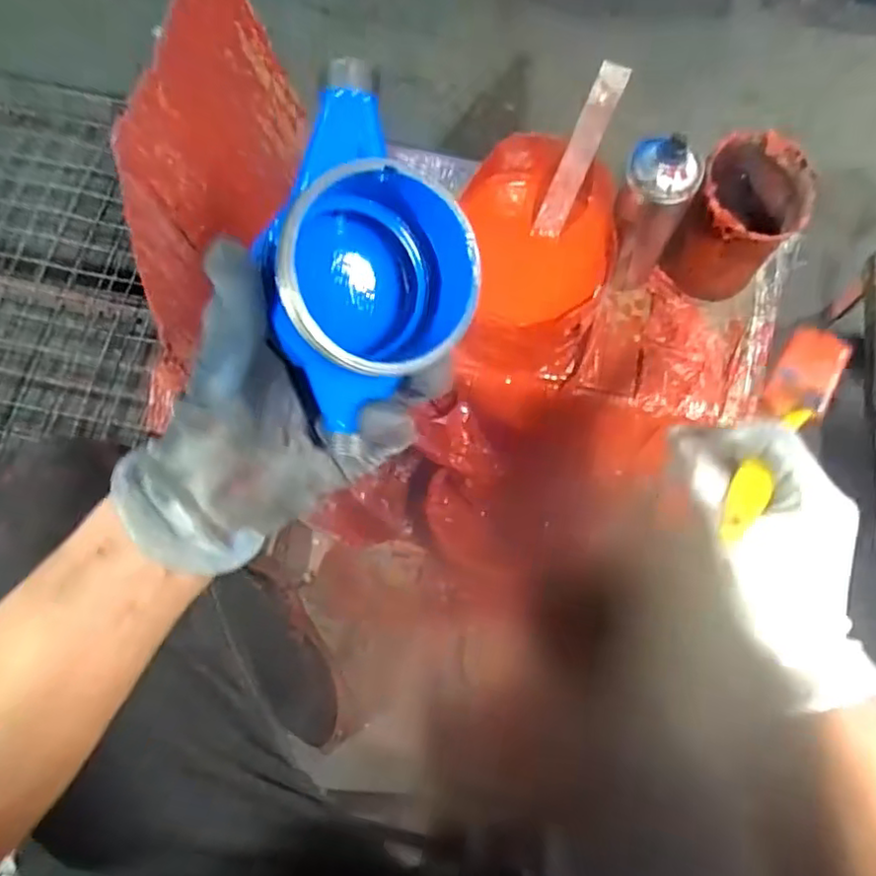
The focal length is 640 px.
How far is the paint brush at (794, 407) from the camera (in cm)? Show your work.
Edge pixels: (830, 332), (726, 543)
Real size parallel to the image plane ≈ 13.9 cm
Apparent size = √((830 - 726)² + (543 - 332)²) = 235 px
Distance = focal length · real size / apparent size = 640 · 13.9 / 235 = 37.9 cm
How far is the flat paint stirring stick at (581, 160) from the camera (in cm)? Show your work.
Edge pixels: (618, 64), (541, 237)
Real size parallel to the image plane ≈ 16.6 cm
Apparent size = √((618 - 541)² + (237 - 64)²) = 189 px
Distance = focal length · real size / apparent size = 640 · 16.6 / 189 = 56.2 cm
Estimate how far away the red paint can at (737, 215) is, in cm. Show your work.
Edge pixels: (784, 134), (703, 301)
Real size parallel to the image plane ≈ 18.6 cm
Apparent size = √((784 - 703)² + (301 - 134)²) = 186 px
Distance = focal length · real size / apparent size = 640 · 18.6 / 186 = 64.0 cm
